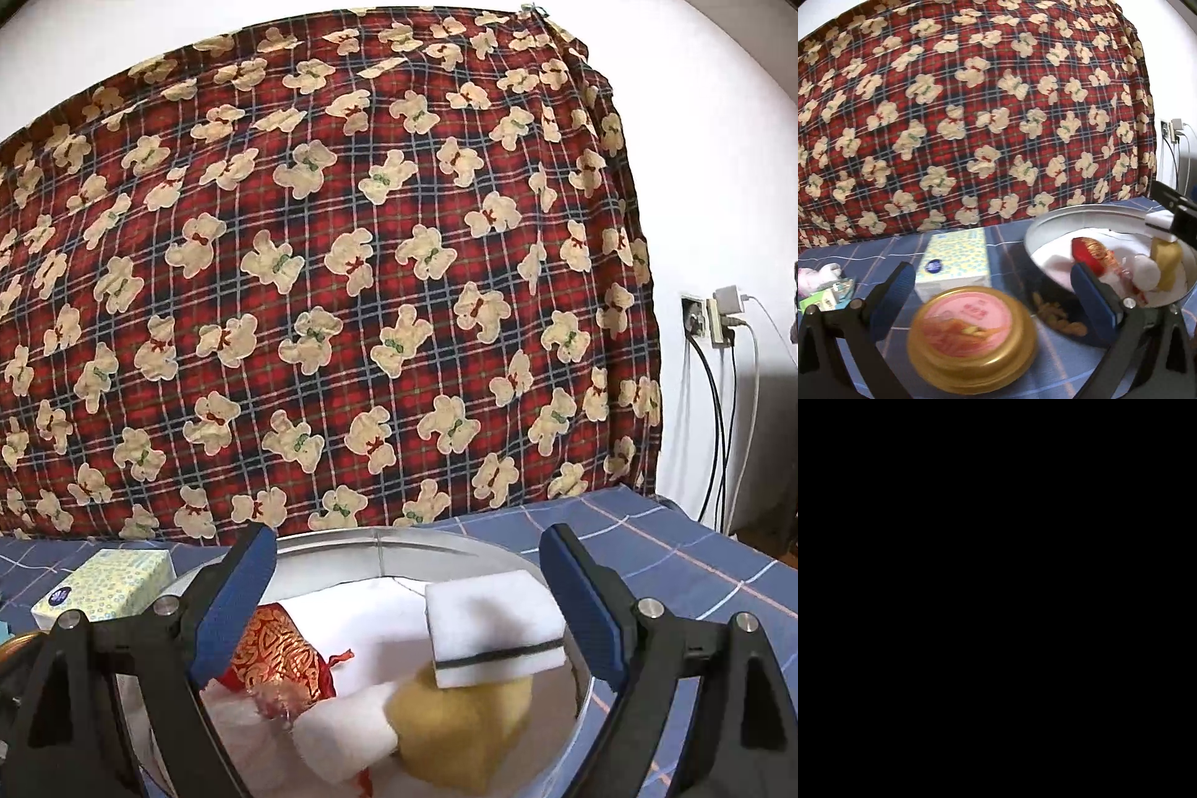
Estimate how far from the lens the white roll at (x=340, y=740) is. Give it in cm. Leave out the unit.
Answer:
11.6
Is it the case that the round metal tin at (x=378, y=540) is closer to the camera than the red-and-gold pouch at (x=278, y=654)? True or false?
Answer:
false
How far away does the yellow sponge at (x=458, y=722) sit from the point where this was shot in cm? Leave out the unit.
Answer:
10.2
For this image, determine the depth of the surface at (x=484, y=614). Give it in cm. Leave out the unit.
Answer:
12.7
Along the viewing direction, how far away is the blue checked tablecloth at (x=680, y=592) in cm? Leave out the unit.
Answer:
22.2
Estimate the real-world distance between the white sponge at (x=489, y=623) and the yellow sponge at (x=458, y=722). Give it in cm. Leave out the unit.
Answer:
4.3
What margin of depth does the white sponge at (x=489, y=623) have over the surface at (x=253, y=596) in cm? Leave out the unit.
Answer:
3.3
delta depth the surface at (x=266, y=371) vs the surface at (x=598, y=670) in cm? Leave out the unit.
Answer:
34.5
